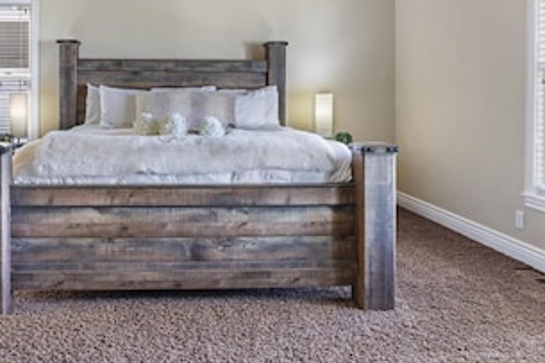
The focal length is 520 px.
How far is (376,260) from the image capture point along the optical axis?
2852 mm

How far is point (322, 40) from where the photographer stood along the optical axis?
5.37 meters

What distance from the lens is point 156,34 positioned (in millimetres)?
5002

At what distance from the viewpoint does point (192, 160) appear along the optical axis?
2.77 m

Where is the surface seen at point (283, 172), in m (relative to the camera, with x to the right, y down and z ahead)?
(0.04, -0.06, 2.86)

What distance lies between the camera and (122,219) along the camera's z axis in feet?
8.68

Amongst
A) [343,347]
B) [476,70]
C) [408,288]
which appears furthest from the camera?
[476,70]

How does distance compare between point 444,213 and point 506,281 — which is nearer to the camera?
point 506,281

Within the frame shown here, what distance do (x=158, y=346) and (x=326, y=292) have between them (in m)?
1.10

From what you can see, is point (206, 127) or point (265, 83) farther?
point (265, 83)

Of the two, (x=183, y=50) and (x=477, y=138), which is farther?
(x=183, y=50)

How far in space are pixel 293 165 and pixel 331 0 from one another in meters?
3.07

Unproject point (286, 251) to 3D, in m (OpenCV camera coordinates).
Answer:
(0.05, 0.35, 2.84)

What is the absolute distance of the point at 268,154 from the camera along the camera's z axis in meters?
2.86

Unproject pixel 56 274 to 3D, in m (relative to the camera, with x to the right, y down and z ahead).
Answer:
(-1.11, 0.47, 2.60)

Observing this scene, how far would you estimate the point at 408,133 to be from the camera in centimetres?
539

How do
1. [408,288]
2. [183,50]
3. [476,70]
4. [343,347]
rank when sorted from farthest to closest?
1. [183,50]
2. [476,70]
3. [408,288]
4. [343,347]

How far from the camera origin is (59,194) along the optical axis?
2562 millimetres

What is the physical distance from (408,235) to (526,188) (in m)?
0.97

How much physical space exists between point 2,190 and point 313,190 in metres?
1.58

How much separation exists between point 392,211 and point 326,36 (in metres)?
3.03

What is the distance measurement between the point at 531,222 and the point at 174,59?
10.6ft

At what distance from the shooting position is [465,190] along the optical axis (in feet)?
14.8
